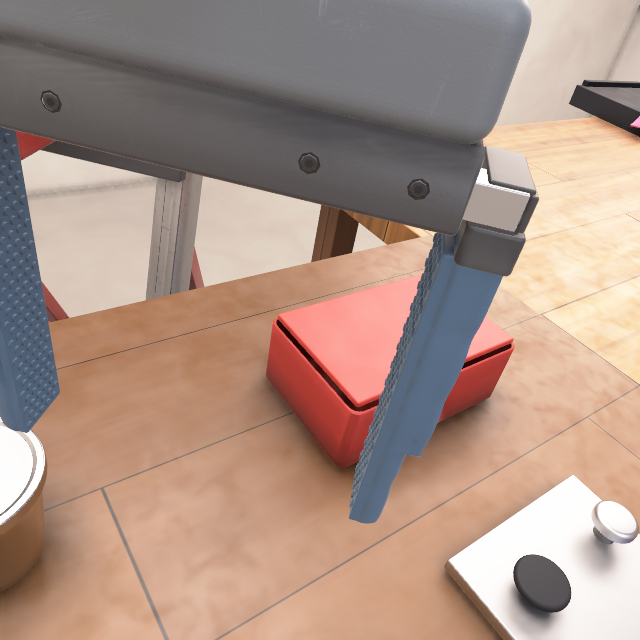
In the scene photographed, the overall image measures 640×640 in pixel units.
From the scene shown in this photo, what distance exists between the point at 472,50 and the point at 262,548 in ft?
1.235

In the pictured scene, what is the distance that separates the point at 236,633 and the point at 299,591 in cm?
5.0

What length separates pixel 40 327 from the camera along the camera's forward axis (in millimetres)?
206

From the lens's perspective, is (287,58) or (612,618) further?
(612,618)

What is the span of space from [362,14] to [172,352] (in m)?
0.479

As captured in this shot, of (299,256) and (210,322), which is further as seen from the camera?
(299,256)

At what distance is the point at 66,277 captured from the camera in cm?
182.1

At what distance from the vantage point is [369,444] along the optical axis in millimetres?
199

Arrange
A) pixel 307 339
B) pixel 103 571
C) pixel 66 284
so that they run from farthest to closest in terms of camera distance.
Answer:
pixel 66 284
pixel 307 339
pixel 103 571

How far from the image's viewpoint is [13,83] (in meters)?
0.121

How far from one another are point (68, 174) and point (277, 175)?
94.38 inches

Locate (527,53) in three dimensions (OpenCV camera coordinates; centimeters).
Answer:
(125.6, -161.4, 335.9)

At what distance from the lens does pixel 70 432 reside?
45.4 cm

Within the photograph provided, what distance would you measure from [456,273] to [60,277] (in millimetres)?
1899

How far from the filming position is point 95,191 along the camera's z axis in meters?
2.299

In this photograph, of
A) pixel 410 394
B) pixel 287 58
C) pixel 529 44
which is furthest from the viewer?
pixel 529 44

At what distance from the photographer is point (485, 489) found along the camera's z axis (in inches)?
18.75

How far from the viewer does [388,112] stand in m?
0.110

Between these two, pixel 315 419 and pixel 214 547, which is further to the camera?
pixel 315 419

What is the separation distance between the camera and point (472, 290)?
0.142 meters

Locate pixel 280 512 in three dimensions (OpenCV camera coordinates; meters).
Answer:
(-0.030, 0.148, 0.427)

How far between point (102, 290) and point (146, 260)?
8.87 inches

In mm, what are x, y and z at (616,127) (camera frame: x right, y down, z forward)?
(807, -524, 1511)
